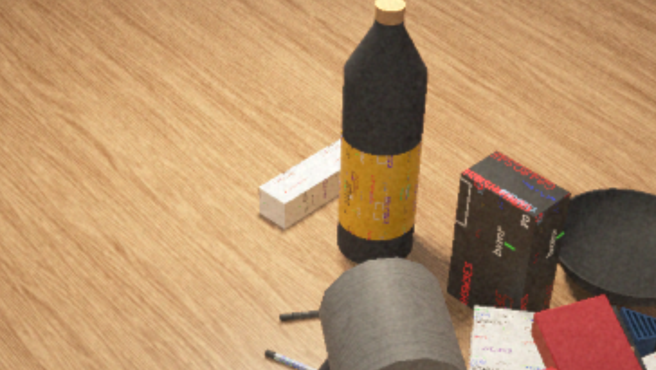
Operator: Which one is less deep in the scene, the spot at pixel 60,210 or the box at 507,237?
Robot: The box at 507,237
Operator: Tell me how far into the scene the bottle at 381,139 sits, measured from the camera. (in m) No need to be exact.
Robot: Approx. 1.2 meters
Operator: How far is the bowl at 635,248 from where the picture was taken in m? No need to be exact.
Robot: Approx. 1.4 meters
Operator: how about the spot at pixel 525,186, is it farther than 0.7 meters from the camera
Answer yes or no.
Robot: Yes
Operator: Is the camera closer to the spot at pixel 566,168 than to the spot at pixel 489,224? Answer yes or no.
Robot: No
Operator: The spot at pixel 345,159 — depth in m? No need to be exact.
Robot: Approx. 1.3 meters
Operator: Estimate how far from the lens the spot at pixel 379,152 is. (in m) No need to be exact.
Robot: Approx. 1.2 meters
